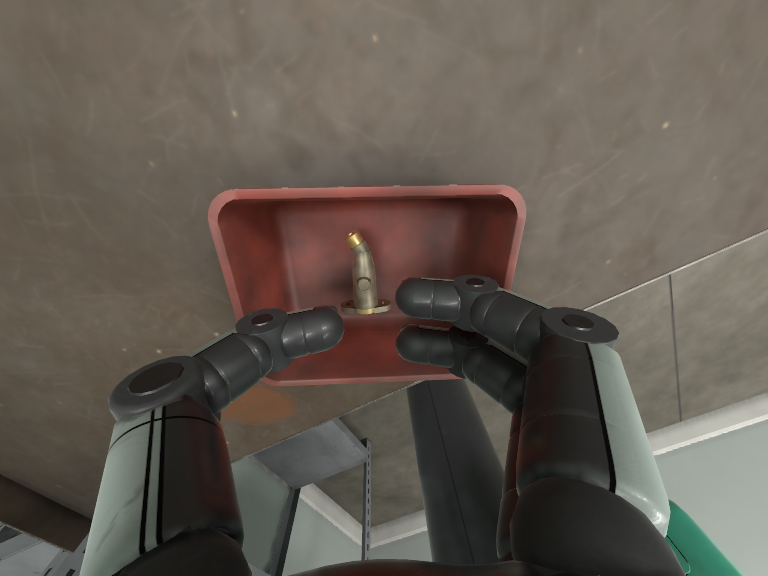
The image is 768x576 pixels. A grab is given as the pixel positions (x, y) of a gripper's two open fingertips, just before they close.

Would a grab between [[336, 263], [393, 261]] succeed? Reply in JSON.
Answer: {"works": true}

